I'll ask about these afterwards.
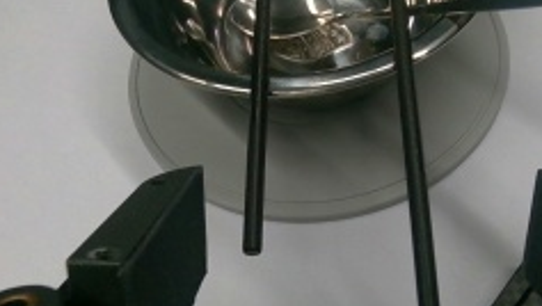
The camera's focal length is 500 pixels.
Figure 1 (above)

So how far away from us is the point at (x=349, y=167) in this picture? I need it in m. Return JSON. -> {"answer_m": 0.179}
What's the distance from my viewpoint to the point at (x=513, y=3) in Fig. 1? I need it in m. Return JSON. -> {"answer_m": 0.128}
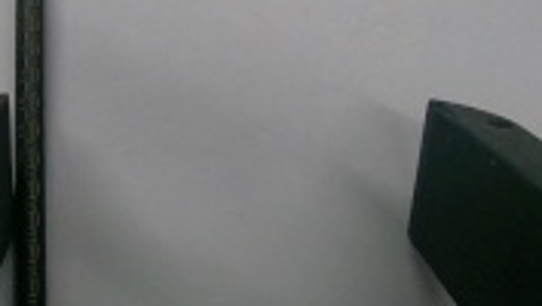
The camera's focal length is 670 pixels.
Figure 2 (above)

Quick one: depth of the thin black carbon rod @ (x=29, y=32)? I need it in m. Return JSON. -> {"answer_m": 0.116}
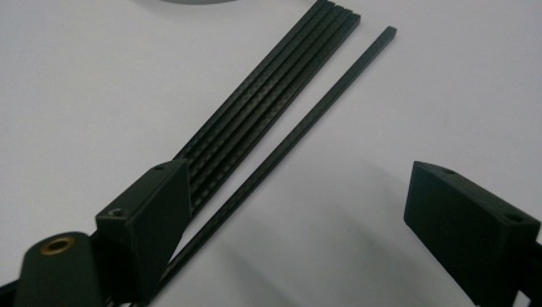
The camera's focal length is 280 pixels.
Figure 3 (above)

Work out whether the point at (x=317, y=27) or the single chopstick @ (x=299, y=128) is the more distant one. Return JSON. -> {"answer": "point at (x=317, y=27)"}
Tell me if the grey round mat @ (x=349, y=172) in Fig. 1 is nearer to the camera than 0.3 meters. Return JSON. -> {"answer": true}
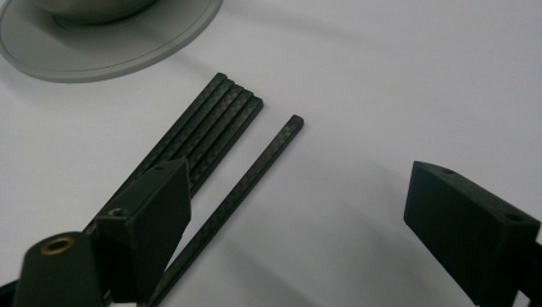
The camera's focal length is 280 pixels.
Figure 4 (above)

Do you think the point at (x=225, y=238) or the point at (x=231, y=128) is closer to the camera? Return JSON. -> {"answer": "point at (x=225, y=238)"}
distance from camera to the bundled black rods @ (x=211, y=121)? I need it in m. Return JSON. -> {"answer_m": 0.139}
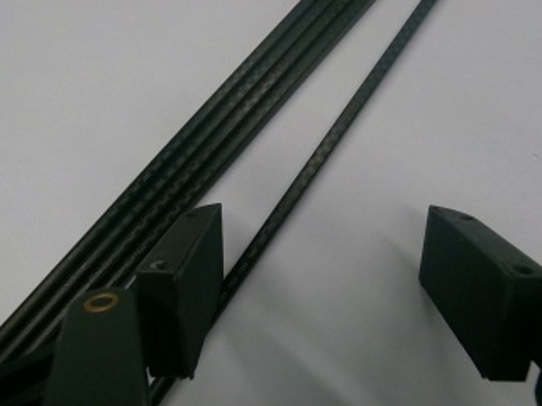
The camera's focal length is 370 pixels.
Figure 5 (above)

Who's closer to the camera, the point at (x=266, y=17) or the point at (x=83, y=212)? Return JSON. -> {"answer": "point at (x=83, y=212)"}
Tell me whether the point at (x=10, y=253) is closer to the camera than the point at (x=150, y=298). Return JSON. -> {"answer": false}
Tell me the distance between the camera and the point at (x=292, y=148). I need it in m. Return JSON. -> {"answer_m": 0.128}
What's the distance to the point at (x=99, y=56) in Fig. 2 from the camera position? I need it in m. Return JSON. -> {"answer_m": 0.118}
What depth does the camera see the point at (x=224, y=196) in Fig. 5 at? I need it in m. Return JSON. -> {"answer_m": 0.122}
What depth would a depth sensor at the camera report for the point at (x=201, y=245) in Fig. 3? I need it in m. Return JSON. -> {"answer_m": 0.120}
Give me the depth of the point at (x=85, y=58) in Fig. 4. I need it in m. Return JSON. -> {"answer_m": 0.169}
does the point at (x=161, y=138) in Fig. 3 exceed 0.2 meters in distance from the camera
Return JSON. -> {"answer": false}
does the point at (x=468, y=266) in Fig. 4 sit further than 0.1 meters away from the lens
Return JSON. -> {"answer": false}
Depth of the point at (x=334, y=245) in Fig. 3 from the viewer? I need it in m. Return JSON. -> {"answer_m": 0.117}
